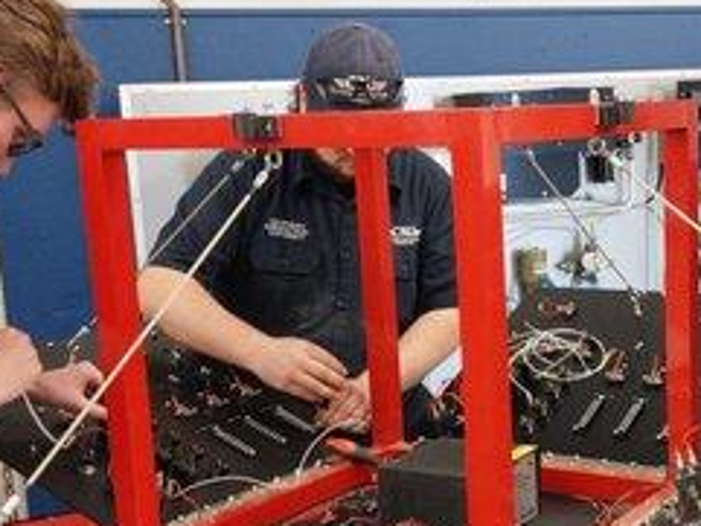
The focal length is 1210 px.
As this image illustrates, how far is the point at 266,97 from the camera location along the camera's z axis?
3.34m

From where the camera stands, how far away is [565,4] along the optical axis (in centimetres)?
379

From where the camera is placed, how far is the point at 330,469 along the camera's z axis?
1.91 meters

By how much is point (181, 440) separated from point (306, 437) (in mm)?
200

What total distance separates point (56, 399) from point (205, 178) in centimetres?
66

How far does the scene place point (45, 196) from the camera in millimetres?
3351

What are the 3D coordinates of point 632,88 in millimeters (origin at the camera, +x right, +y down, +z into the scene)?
(887, -553, 3751)

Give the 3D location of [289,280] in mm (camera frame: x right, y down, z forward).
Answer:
(-112, 34, 2321)

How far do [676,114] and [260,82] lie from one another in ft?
6.47

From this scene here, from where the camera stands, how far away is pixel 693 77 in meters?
3.70

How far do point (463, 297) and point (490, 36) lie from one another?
8.36 ft

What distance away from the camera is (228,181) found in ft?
7.39

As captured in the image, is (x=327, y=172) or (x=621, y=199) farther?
(x=621, y=199)

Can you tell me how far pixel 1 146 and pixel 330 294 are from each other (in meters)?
0.91

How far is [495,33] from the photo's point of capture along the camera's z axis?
146 inches

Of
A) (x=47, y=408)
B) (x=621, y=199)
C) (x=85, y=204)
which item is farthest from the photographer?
(x=621, y=199)

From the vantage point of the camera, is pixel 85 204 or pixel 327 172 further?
pixel 327 172

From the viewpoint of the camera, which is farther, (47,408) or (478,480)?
(47,408)

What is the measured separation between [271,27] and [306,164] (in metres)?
1.28

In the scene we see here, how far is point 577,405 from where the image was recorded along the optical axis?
6.47 feet

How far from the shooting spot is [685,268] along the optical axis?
1.64 metres

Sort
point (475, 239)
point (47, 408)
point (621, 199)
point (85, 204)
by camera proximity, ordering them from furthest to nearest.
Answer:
point (621, 199) → point (47, 408) → point (85, 204) → point (475, 239)

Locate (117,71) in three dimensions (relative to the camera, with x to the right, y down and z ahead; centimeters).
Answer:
(-61, -51, 337)
